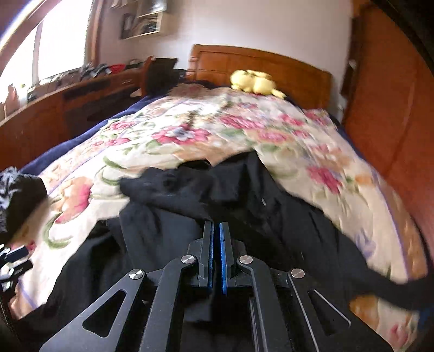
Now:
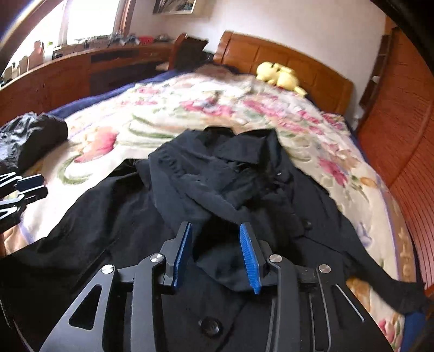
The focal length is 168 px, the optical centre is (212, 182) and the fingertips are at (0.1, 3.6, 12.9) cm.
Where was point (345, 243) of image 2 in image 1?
[344, 266]
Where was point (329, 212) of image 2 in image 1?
[324, 235]
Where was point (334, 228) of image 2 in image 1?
[332, 253]
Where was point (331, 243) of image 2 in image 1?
[329, 272]
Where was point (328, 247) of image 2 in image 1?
[326, 278]
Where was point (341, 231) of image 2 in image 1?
[339, 253]
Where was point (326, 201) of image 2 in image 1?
[320, 223]
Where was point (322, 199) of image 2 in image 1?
[315, 222]
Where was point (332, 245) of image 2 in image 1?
[331, 274]
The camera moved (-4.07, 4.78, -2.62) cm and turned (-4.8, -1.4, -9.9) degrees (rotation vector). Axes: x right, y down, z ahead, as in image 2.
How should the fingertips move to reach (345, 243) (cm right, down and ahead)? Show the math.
Same point in image 1: (344, 266)
Lens distortion: too large to triangulate
Depth by eye ≈ 20.7 cm
Right of the camera ≈ 22.9 cm
Down from the camera ≈ 10.4 cm
From the fingertips = (right, down, depth) - fingertips = (22.9, 10.4, 20.7) - (0.1, 3.6, 12.9) = (22.8, 6.8, 7.8) cm
Between the fingers? no
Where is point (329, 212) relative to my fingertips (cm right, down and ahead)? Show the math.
Same point in image 1: (324, 235)
Lens distortion: too large to triangulate
Depth by eye ≈ 25.5 cm
Right of the camera ≈ 21.9 cm
Down from the camera ≈ 5.5 cm
From the fingertips = (right, down, depth) - fingertips = (21.9, 5.5, 25.5) - (0.1, 3.6, 12.9) = (21.8, 1.9, 12.6) cm
Between the fingers? no
